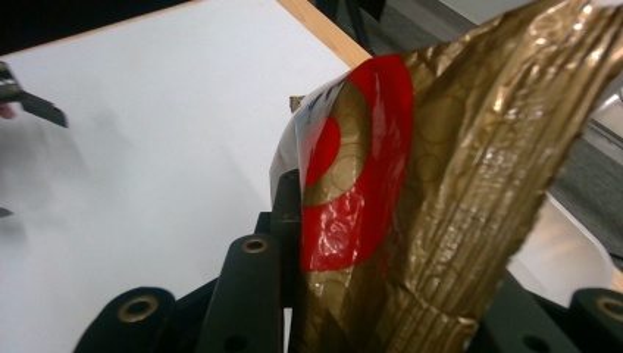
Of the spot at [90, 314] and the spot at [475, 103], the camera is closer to the spot at [475, 103].
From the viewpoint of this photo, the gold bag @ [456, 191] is 5 cm away.
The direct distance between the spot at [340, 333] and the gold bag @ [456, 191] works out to 4 cm.
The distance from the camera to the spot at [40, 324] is 26 cm.
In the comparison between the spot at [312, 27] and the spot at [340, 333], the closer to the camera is the spot at [340, 333].
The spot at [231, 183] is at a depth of 34 cm.
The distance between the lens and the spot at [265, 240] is 8 cm.
